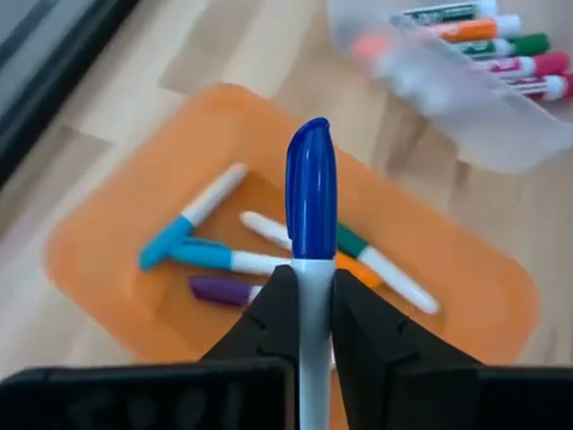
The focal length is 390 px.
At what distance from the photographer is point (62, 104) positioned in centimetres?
26.9

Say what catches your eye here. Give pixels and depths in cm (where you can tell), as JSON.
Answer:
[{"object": "orange bin", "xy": [125, 244], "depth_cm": 23.0}, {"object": "blue cap", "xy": [309, 209], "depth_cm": 9.7}, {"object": "clear bin", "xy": [496, 114]}]

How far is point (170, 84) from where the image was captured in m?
0.28

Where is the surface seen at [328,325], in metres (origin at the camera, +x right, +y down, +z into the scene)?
(0.011, 0.027, 0.096)

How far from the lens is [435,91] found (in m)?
0.25

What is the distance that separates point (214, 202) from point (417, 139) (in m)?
0.14

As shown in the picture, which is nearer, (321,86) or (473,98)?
(473,98)

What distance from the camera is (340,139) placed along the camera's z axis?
0.846 feet

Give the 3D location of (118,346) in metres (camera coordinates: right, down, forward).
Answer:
(-0.091, 0.072, 0.208)

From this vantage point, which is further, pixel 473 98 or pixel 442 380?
pixel 473 98

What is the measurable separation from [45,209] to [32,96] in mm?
80

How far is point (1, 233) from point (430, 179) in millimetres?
268

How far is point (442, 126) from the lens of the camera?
0.853ft

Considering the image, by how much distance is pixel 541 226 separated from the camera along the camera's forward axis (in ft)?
0.76

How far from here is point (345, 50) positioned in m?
0.28

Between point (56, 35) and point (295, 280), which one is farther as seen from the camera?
point (56, 35)

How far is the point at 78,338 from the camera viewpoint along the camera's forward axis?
8.25 inches

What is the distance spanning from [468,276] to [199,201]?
0.533ft
